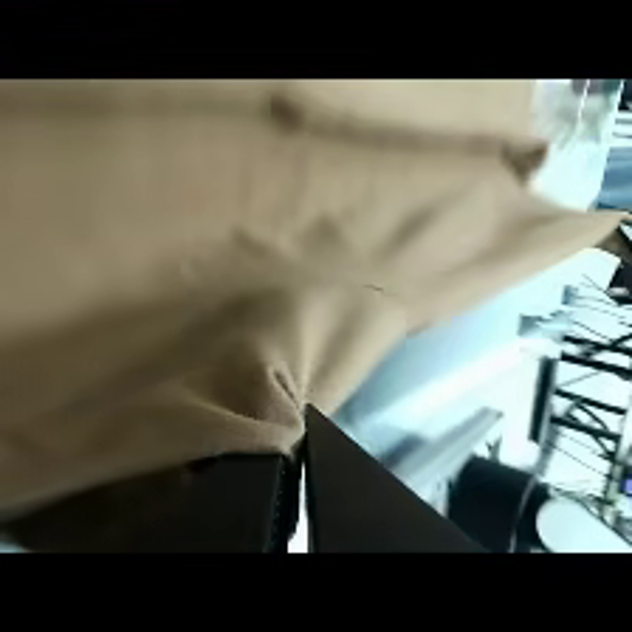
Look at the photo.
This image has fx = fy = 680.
Pixel 441,376 or pixel 503,334, farther from camera?
A: pixel 503,334 B: pixel 441,376
A
Depth-wise, how much farther is pixel 596,136 than pixel 444,469?
A: 0.201 m B: 0.122 m C: 0.330 m D: 0.543 m
C
So how far is pixel 591,179 from pixel 503,334?
A: 1.465 m B: 0.599 m C: 0.937 m D: 0.383 m
D
Please compare pixel 591,179 and pixel 554,187 and say which is nearer to the camera.
A: pixel 591,179 B: pixel 554,187
B
From where this photo was taken, how far away is pixel 593,111?
A: 1.452 m B: 0.962 m C: 0.422 m D: 0.637 m
B
